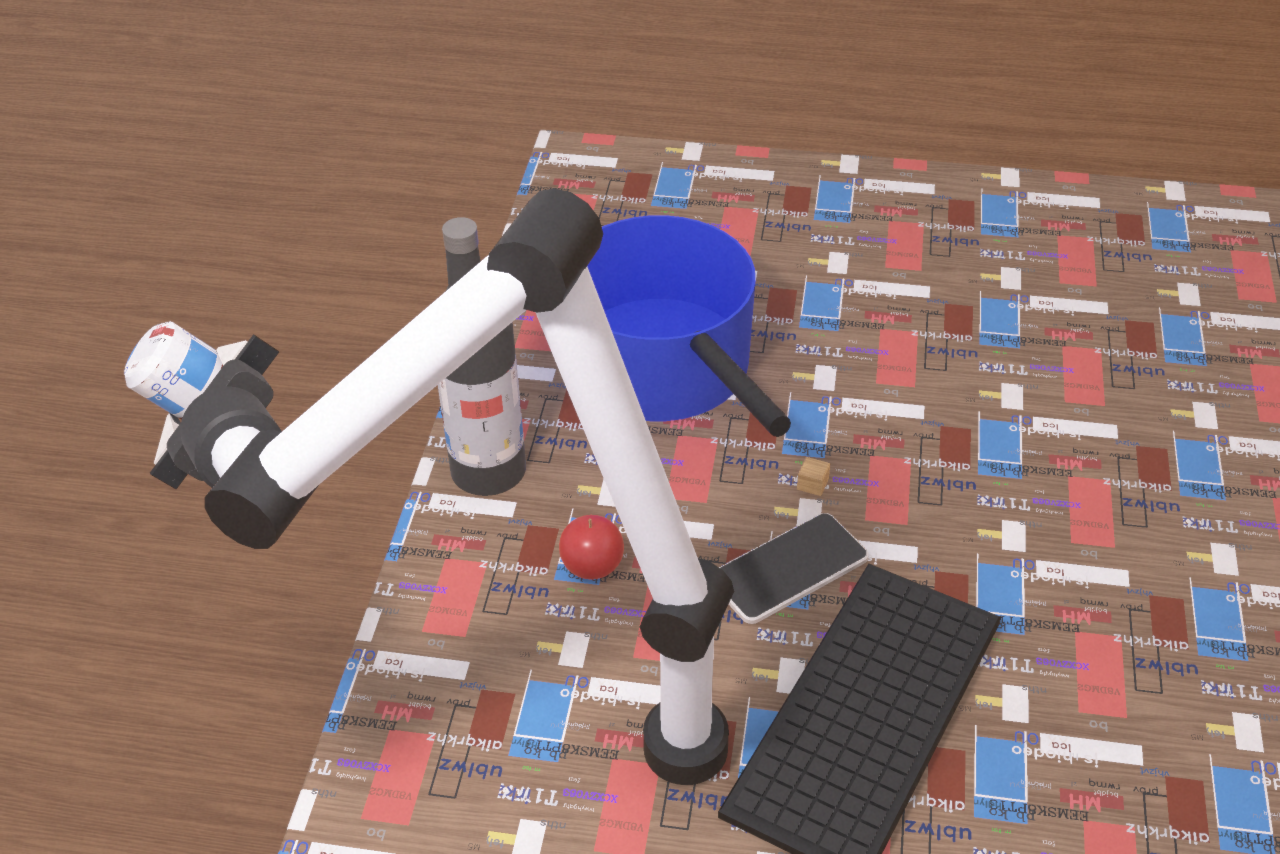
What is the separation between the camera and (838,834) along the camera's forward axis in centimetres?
124.8

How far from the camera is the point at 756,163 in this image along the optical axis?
1.924 meters

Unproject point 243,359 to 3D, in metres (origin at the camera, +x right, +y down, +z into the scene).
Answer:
(-0.298, -0.051, 1.171)

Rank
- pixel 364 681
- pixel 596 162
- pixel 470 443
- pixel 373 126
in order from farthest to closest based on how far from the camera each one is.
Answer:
pixel 373 126, pixel 596 162, pixel 470 443, pixel 364 681

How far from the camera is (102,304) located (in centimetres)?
295.3

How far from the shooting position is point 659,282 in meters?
1.721

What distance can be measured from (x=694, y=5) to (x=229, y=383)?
2.775 m

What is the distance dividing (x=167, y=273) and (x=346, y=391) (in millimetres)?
2157

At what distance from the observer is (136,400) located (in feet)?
9.070

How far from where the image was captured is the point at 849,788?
1.278m

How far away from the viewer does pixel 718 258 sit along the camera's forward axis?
166.7cm

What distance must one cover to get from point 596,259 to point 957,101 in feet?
6.416

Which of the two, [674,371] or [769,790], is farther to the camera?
[674,371]

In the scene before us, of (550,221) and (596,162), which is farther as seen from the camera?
(596,162)

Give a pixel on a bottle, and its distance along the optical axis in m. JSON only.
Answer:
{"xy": [481, 393], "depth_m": 1.438}

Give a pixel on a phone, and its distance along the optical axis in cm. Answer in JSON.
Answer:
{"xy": [792, 567], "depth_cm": 145.3}

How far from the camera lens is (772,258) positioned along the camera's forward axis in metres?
1.791

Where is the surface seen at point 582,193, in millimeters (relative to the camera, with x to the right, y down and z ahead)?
(-70, -283, 1885)

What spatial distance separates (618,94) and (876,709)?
91.98 inches
